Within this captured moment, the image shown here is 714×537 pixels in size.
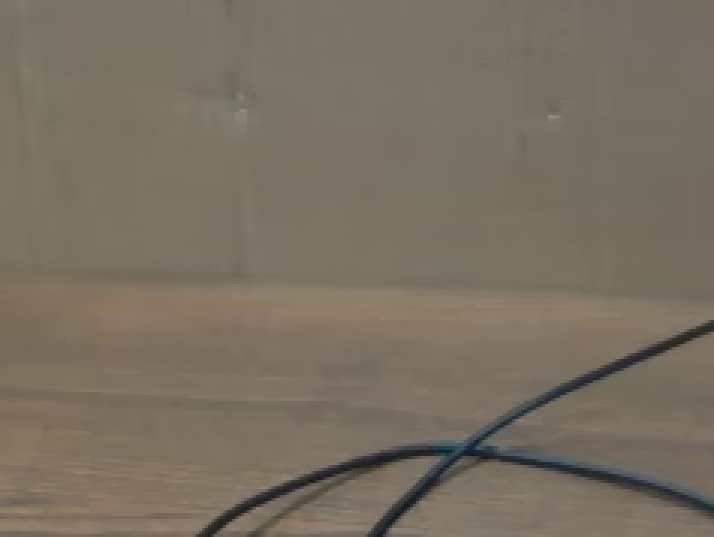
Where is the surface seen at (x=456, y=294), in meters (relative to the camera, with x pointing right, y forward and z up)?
(0.062, 0.634, -0.017)

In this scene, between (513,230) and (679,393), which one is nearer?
(679,393)

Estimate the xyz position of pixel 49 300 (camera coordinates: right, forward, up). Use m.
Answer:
(-0.205, 0.635, -0.021)

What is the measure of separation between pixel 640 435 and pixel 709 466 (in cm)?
3.5

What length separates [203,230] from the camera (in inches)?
25.76

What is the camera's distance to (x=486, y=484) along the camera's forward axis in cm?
44.0

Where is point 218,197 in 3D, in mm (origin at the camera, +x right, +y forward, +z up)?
(-93, 645, 46)

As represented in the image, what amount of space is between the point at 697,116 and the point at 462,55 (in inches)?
5.45

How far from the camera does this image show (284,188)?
63.5 cm

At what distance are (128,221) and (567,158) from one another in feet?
0.951

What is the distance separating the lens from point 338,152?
2.041 feet

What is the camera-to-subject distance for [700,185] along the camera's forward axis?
597 mm

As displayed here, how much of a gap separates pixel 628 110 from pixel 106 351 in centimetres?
33.5

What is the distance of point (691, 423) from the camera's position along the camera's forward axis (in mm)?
485

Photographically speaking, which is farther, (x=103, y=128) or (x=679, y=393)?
(x=103, y=128)

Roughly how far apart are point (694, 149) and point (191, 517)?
1.194 feet

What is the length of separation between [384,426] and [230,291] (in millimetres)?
193

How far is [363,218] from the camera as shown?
63.5 cm

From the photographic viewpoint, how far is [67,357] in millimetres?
560

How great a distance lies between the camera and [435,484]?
44.0 cm
